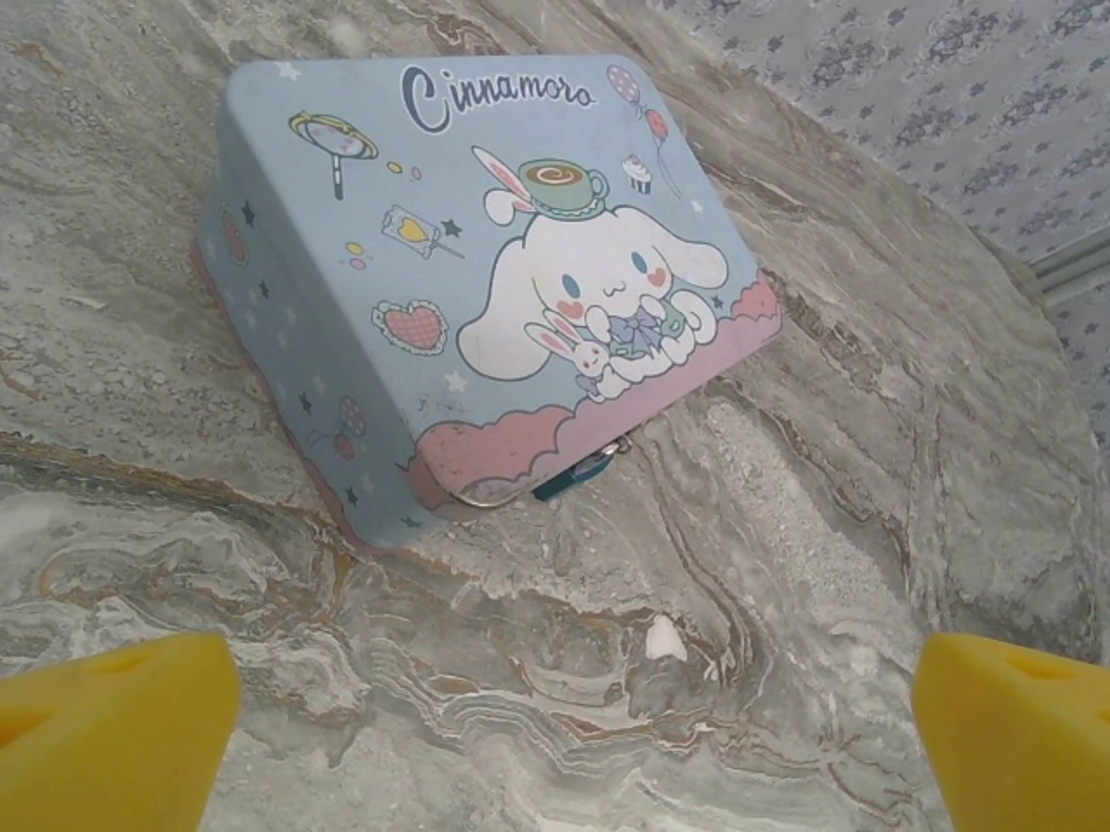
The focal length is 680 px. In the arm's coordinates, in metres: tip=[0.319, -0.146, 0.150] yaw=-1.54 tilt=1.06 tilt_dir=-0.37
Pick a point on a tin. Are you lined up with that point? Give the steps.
Tin: pixel (469, 278)
Going straight down, the gripper lands at: (302, 721)
Gap right in the picture ≈ 0.003 m
Gap up in the picture ≈ 0.107 m
Picture right, in the arm's axes = (cos(yaw), sin(yaw)) = (cos(-1.54), sin(-1.54)) = (0.031, -1.000)
Picture up, in the arm's axes = (-sin(yaw), cos(yaw)) = (1.000, 0.031)
Move = gap right × picture right + gap up × picture up = 0.003 × (0.031, -1.000) + 0.107 × (1.000, 0.031) = (0.107, 0.000) m
Goal = tip + move = (0.319, -0.146) + (0.107, 0.000) = (0.426, -0.146) m
Distance to move = √(0.107² + 0.000²) = 0.107 m
Lined up (within 0.02 m)? 0.107 ≥ 0.02, so no
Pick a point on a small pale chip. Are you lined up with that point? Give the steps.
Small pale chip: pixel (663, 640)
Going straight down, the gripper lands at: (302, 721)
Gap right in the picture ≈ 0.136 m
Gap up in the picture ≈ 0.036 m
Picture right, in the arm's axes = (cos(yaw), sin(yaw)) = (cos(-1.54), sin(-1.54)) = (0.031, -1.000)
Picture up, in the arm's axes = (-sin(yaw), cos(yaw)) = (1.000, 0.031)
Move = gap right × picture right + gap up × picture up = 0.136 × (0.031, -1.000) + 0.036 × (1.000, 0.031) = (0.040, -0.135) m
Goal = tip + move = (0.319, -0.146) + (0.040, -0.135) = (0.359, -0.281) m
Distance to move = √(0.040² + (-0.135)²) = 0.141 m
Lined up (within 0.02 m)? 0.141 ≥ 0.02, so no
